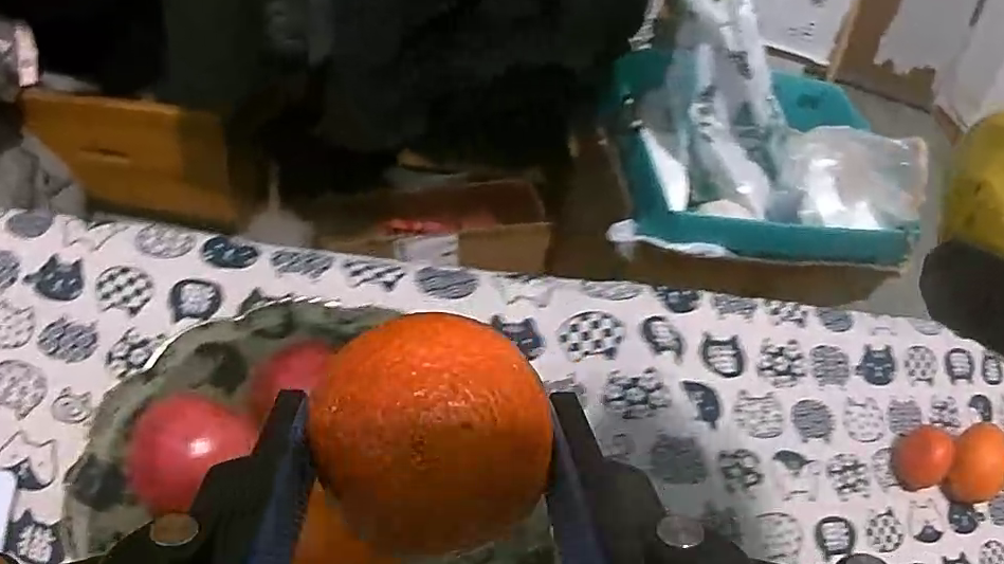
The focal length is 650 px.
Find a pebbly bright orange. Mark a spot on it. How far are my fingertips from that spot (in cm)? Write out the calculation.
Where the fingertips would meet: at (420, 408), depth ≈ 13.1 cm
Pebbly bright orange: at (433, 436), depth ≈ 9.6 cm
Ahead = object depth - fingertip depth = 9.6 - 13.1 = -3.5 cm
Right of the fingertips ≈ 0.2 cm
Down from the fingertips ≈ -0.5 cm
Total distance = √(ahead² + right² + down²) = √((-3.5)² + 0.2² + (-0.5)²) = 3.5 cm
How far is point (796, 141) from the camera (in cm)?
58.6
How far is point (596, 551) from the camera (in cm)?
7.3
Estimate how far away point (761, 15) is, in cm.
71.3
